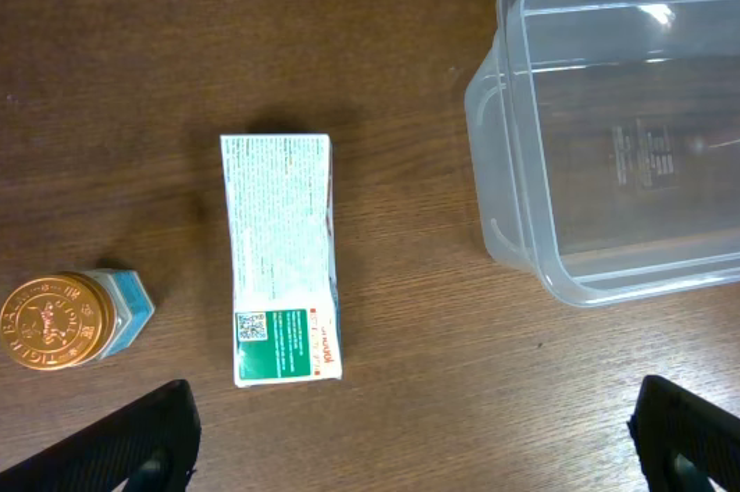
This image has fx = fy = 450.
Which way is the white-and-green carton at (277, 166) from the gripper, left or right? -> left
How much more forward travel do the fingers need to be level with the gold lid at (52, 323)? In meters, please. Leave out the unit. -> 0.07
For alignment with the gold lid at (52, 323), would you move the gripper left or right? -> left
How far is the white-and-green carton beyond where the jaws currently end, along the gripper axis? In meters, please. Leave out the unit. -> 0.14
In the wrist-mounted camera's picture, how far above or below the tool's aim does the white-and-green carton appear? In meters, please. Leave out the unit. Count up as positive. -> +0.01
